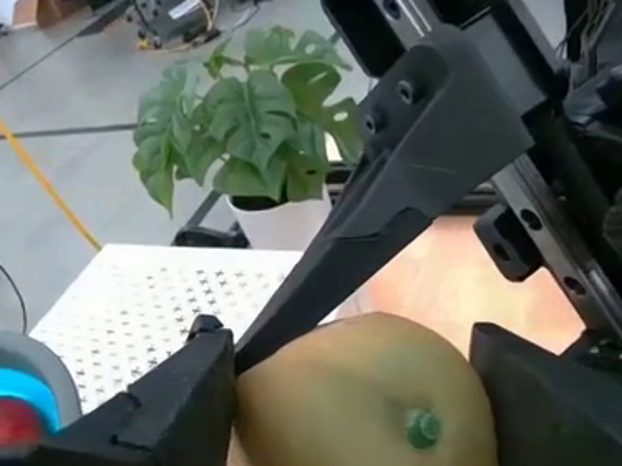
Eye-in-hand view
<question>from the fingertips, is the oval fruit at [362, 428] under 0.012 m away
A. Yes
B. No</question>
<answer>B</answer>
